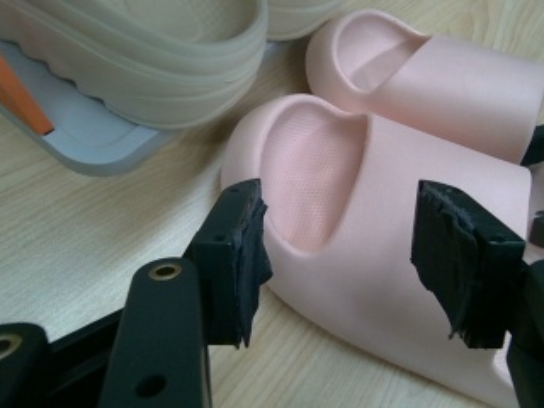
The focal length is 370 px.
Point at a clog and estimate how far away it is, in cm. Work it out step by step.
Pixel: (339, 164)
Endpoints: (347, 340), (421, 134)
Apparent size = √((421 - 347)² + (340 - 134)²) = 219 px
Physical size ≈ 10.3 cm
Depth = focal length × physical size / apparent size = 370 × 10.3 / 219 = 17.4 cm
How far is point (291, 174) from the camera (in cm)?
18.3
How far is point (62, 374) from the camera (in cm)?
6.3
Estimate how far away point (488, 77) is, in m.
0.200
